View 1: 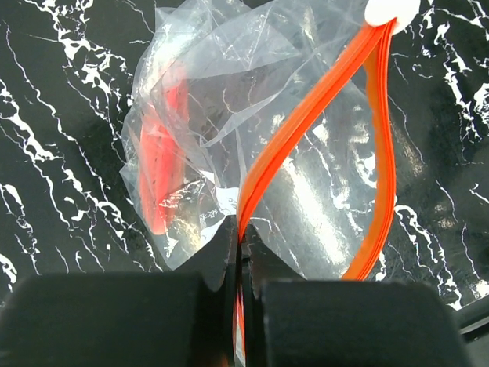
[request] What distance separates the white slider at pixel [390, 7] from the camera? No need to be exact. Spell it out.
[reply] one hundred five millimetres
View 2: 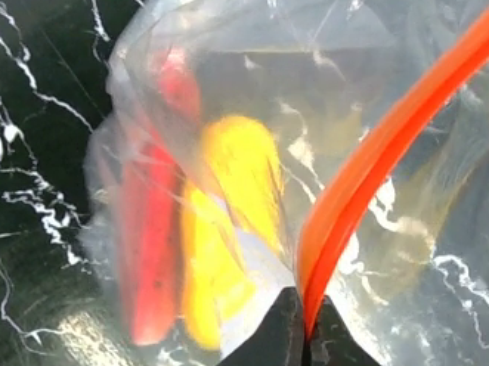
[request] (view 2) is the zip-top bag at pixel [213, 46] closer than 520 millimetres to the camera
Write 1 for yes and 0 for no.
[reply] 1
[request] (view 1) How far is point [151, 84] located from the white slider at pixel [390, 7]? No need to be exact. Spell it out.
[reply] two hundred sixty-six millimetres
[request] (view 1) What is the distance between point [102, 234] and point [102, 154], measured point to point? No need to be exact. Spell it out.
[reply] ninety-one millimetres
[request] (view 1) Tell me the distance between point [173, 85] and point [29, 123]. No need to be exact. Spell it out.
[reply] one hundred sixty-six millimetres
